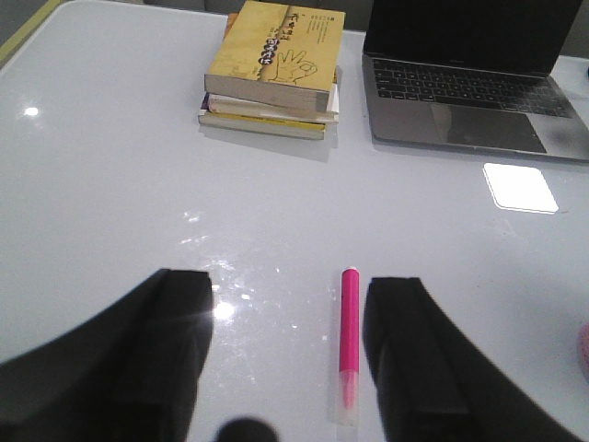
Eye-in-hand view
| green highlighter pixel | Can't see any green highlighter |
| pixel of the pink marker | 350,331 |
